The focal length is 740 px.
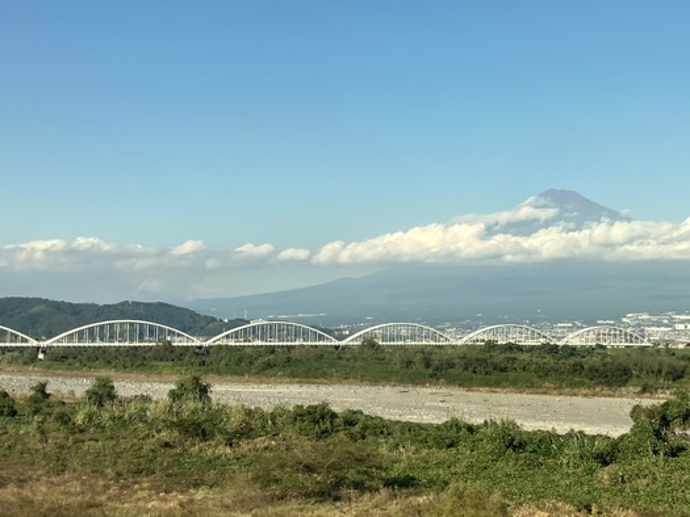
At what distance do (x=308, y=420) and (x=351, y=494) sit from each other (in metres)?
10.2

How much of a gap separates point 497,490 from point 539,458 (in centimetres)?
450

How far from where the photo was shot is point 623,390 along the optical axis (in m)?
53.1

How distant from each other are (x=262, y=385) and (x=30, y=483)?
4717 centimetres

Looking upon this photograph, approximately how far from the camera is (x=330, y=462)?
51.8 ft

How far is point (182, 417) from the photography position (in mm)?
23440

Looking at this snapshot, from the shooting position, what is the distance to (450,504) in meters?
11.9

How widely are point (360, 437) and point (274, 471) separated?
882cm

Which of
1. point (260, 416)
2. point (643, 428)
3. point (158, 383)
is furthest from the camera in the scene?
point (158, 383)

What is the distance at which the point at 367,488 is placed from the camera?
15.9m

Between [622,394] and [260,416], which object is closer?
[260,416]

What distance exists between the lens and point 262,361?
74030 mm

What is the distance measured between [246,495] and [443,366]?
5122 centimetres

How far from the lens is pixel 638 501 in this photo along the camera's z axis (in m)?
14.3

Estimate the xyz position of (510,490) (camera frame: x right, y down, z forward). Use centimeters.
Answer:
(349, 490, 1563)

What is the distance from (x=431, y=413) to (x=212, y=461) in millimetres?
21263

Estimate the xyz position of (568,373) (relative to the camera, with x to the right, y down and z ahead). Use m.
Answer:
(17.47, 9.01, 58.02)

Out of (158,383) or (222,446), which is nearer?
(222,446)

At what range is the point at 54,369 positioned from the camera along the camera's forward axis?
259 feet

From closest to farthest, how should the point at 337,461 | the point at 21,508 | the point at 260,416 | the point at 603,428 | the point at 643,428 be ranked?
the point at 21,508
the point at 337,461
the point at 643,428
the point at 260,416
the point at 603,428

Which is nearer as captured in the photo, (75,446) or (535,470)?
(535,470)

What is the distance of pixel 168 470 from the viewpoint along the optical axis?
18028 mm

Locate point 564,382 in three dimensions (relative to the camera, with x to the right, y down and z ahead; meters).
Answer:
(16.61, 9.42, 56.16)
